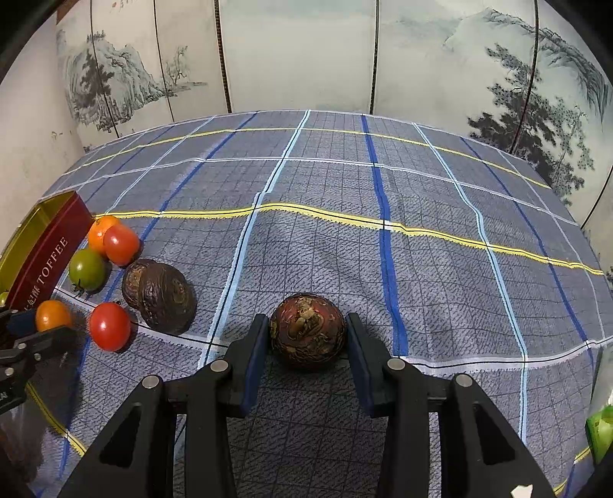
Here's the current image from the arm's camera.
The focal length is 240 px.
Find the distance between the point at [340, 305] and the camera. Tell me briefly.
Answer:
About 134 millimeters.
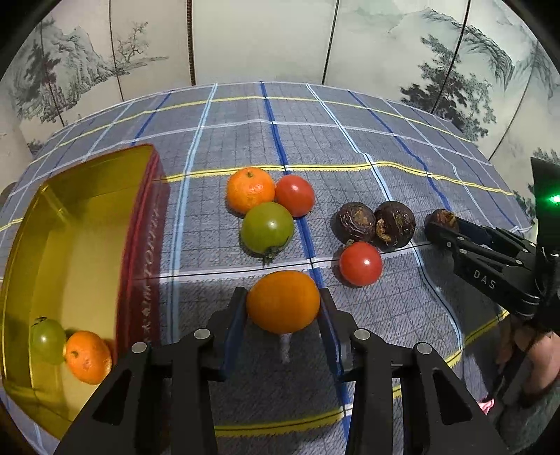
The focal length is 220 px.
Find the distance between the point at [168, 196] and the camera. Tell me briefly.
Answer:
About 181 millimeters.
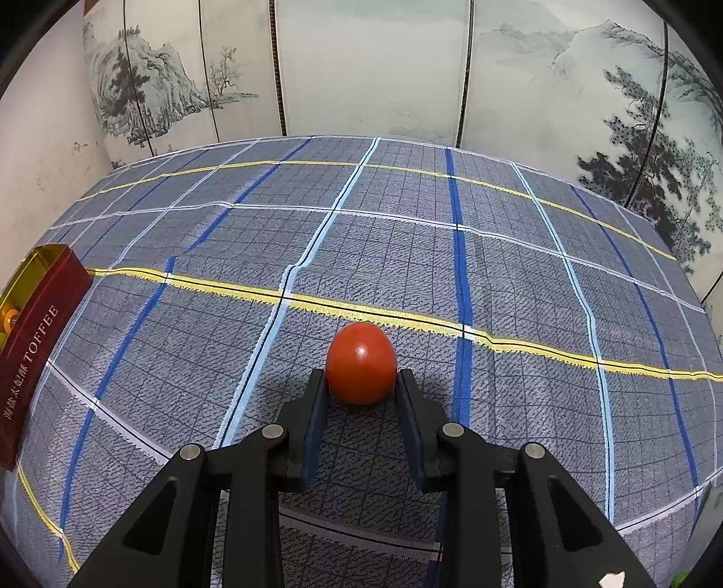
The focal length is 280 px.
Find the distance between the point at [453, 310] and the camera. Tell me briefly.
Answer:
About 155 millimeters.
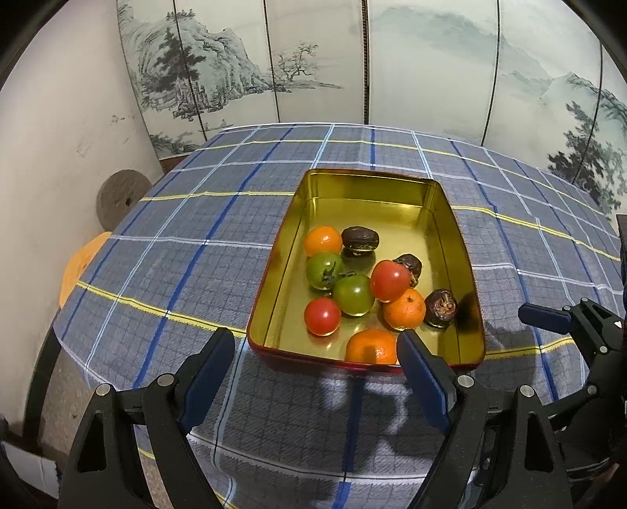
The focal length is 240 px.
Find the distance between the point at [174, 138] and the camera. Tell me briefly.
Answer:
About 1221 millimeters.
